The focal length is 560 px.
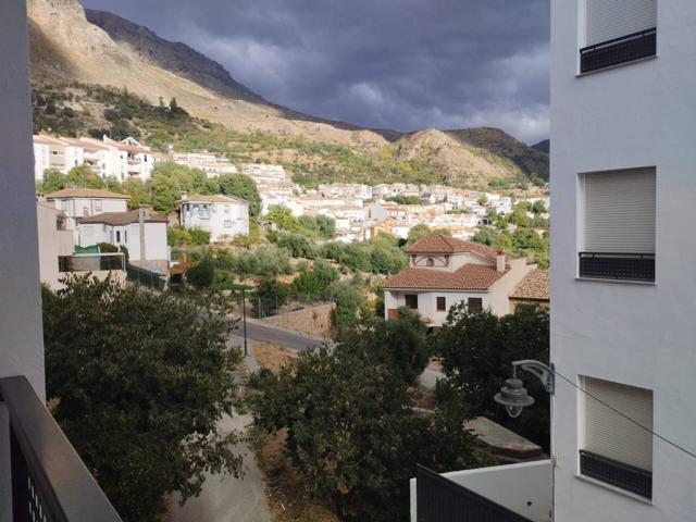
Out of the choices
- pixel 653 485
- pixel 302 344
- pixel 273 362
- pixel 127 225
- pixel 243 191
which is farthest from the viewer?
pixel 243 191

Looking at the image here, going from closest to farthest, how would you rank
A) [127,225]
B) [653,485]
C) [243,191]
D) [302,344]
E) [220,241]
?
1. [653,485]
2. [302,344]
3. [127,225]
4. [220,241]
5. [243,191]

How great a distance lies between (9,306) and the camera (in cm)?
170

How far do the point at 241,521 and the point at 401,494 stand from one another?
2.32 meters

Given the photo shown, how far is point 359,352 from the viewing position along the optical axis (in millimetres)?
9914

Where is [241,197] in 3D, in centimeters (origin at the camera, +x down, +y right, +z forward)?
(-551, -918, 4869)

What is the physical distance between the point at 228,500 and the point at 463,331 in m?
6.74

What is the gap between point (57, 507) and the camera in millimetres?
780

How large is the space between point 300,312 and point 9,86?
24960 mm

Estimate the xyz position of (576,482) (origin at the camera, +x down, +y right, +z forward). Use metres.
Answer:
(1.94, 2.00, 4.92)

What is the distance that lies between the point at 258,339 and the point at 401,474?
15.5m

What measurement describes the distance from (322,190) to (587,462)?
7604 cm

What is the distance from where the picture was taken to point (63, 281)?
8.43m

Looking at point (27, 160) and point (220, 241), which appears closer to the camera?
point (27, 160)

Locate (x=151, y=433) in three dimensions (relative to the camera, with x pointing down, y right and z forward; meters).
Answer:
(2.04, -2.33, 6.66)

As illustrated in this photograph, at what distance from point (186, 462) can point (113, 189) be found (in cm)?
3850

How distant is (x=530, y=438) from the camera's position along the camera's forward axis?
1130cm

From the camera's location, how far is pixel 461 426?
24.8ft

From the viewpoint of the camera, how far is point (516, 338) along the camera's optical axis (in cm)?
1224

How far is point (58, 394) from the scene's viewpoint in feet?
21.9

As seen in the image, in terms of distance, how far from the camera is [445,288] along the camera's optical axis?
25.3 meters

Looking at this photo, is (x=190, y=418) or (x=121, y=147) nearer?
(x=190, y=418)

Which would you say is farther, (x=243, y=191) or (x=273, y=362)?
(x=243, y=191)
